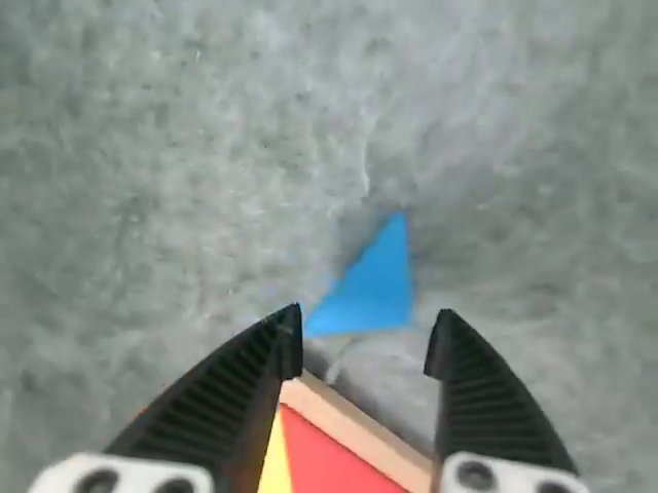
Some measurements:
camera-to-point (250, 200) distance (meters):
0.155
point (102, 354) depth value (meters):
0.170
the light blue triangle at (372, 289) z-depth (meters):
0.153
